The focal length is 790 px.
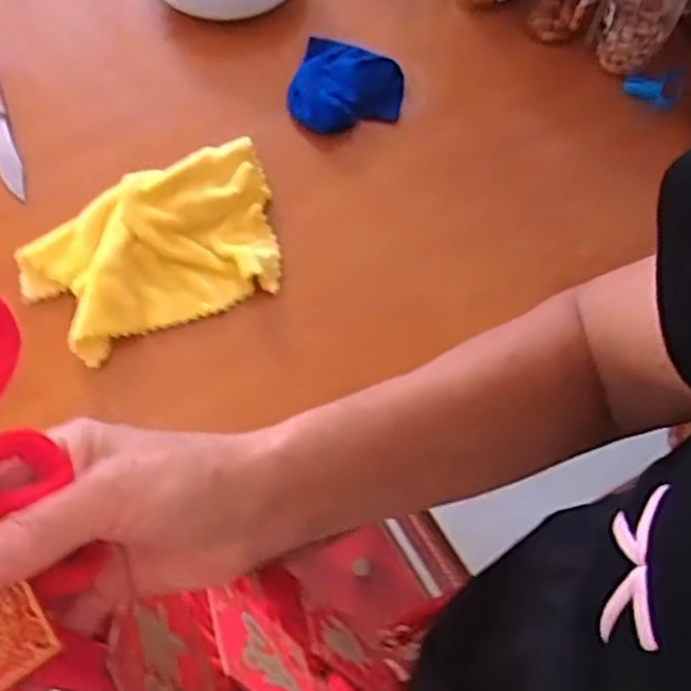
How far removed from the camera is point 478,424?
0.371 m

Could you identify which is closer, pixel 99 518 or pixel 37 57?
pixel 99 518

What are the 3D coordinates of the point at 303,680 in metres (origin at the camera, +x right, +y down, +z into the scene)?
(-0.032, 0.256, 0.610)

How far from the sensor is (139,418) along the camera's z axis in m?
0.740

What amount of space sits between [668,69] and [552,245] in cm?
23.2

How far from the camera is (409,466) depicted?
35.7cm

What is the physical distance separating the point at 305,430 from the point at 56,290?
1.611 feet

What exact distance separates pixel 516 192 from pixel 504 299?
120mm

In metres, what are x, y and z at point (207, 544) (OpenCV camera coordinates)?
(-0.054, 0.078, 0.311)

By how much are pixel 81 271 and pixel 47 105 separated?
221 millimetres

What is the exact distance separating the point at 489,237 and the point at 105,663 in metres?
0.600

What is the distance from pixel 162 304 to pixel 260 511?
46.3 cm

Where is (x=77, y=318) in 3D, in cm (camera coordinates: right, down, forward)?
(-24.4, -2.4, 71.2)

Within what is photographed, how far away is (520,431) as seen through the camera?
37.9 centimetres

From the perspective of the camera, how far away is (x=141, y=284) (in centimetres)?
74.5

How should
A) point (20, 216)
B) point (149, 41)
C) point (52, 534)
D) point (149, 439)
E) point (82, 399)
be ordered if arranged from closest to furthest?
1. point (52, 534)
2. point (149, 439)
3. point (82, 399)
4. point (20, 216)
5. point (149, 41)

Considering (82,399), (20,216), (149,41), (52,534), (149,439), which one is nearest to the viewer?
(52,534)

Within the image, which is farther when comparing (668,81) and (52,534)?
(668,81)

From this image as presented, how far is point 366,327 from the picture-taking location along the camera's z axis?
78.3cm

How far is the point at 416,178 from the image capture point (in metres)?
0.834

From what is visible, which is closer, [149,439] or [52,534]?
[52,534]

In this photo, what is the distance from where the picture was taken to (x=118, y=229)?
2.480ft

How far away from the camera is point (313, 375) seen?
0.771m
